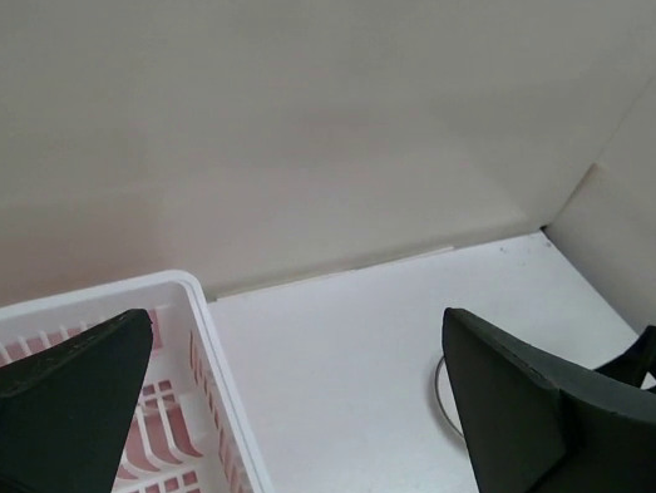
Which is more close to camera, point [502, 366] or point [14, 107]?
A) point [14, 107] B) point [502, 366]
B
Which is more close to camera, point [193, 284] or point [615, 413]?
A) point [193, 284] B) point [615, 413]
B
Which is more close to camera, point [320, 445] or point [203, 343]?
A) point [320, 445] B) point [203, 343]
B
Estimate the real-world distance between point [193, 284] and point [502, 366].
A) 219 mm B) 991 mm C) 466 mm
C
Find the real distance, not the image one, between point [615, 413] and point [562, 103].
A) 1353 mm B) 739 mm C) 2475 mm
B
